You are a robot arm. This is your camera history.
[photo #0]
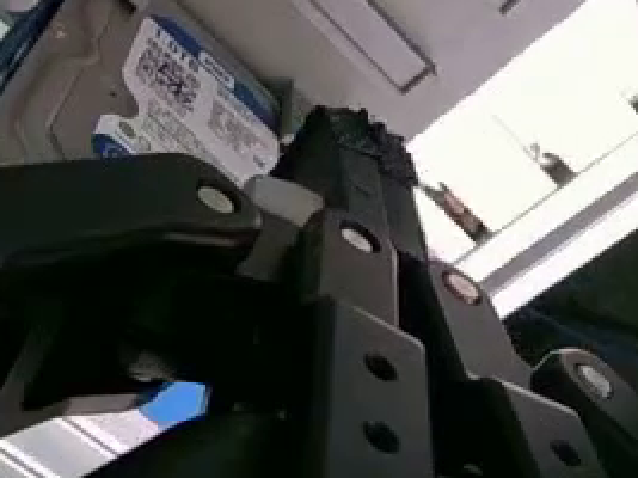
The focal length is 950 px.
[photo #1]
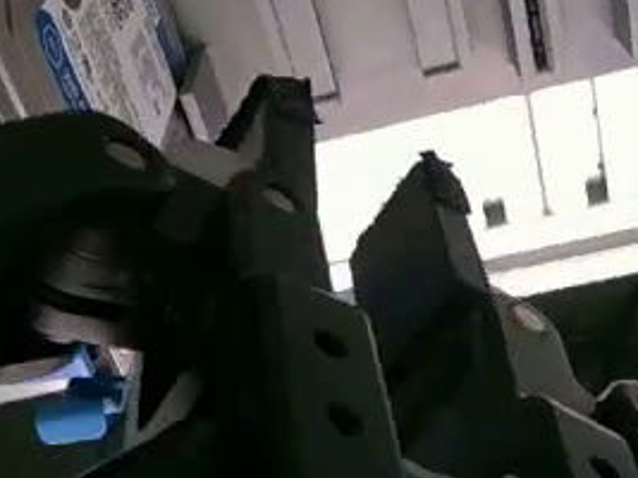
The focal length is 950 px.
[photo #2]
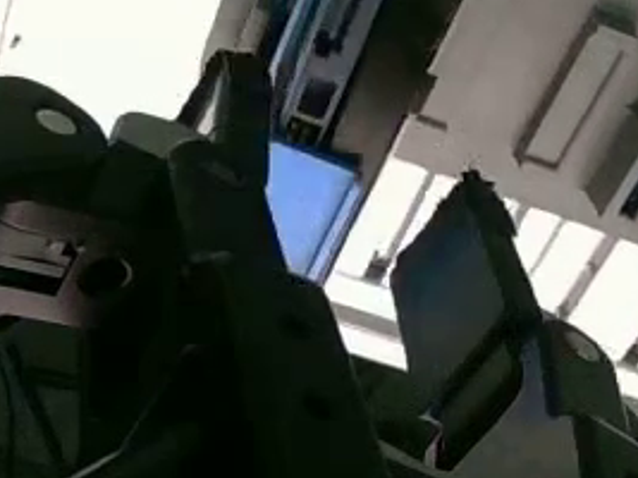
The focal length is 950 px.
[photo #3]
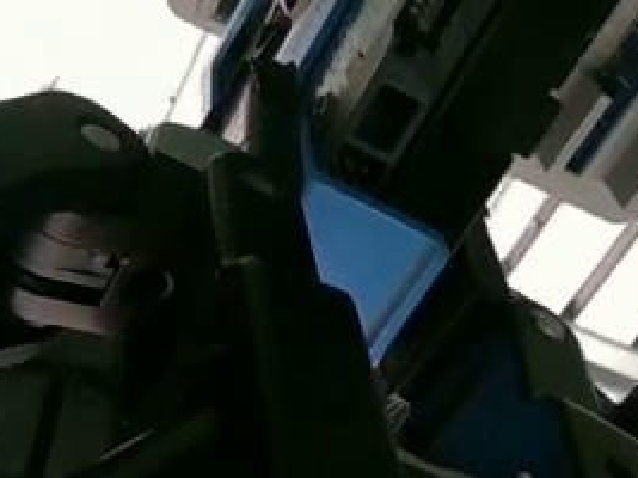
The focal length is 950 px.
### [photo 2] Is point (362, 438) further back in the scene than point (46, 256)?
No.

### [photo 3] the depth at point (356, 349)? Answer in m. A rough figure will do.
0.09

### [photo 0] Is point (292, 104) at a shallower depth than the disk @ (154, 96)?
No.

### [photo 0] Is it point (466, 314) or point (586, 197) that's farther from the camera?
point (586, 197)

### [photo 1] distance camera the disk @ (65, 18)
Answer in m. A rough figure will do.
0.22

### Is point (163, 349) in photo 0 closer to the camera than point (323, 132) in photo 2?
Yes.

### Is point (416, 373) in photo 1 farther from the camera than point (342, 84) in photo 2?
No.

